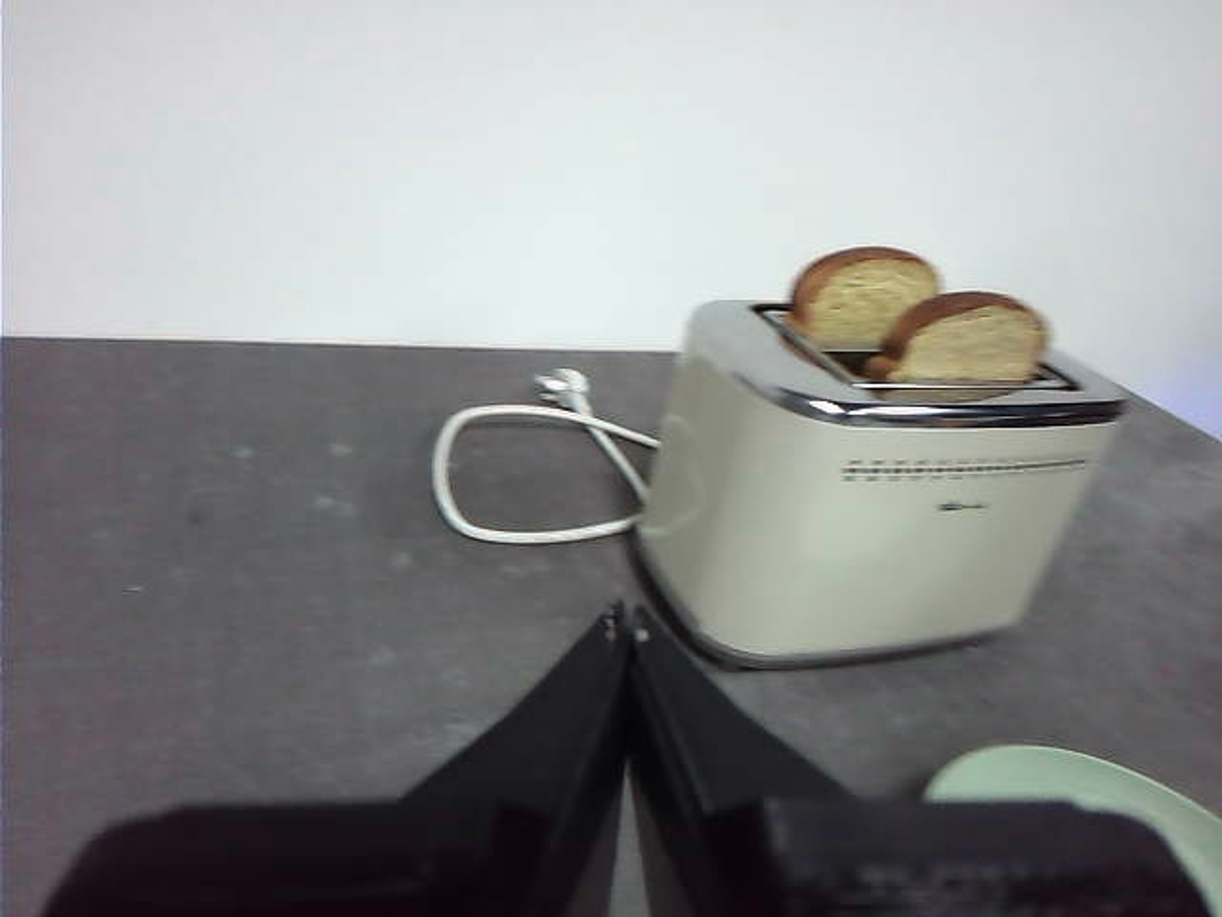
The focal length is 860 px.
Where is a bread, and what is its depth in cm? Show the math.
Location: (974, 335)
Endpoints: (956, 293), (956, 379)
Size in the image = 379 - 293 = 86 px
Physical size ≈ 4.6 cm
Depth = focal length * physical size / size in the image = 860 * 4.6 / 86 = 46.0 cm
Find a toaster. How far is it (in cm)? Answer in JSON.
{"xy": [833, 516], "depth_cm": 44.5}
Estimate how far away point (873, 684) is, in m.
0.518
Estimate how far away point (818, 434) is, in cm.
42.0
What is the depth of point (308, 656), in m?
0.459
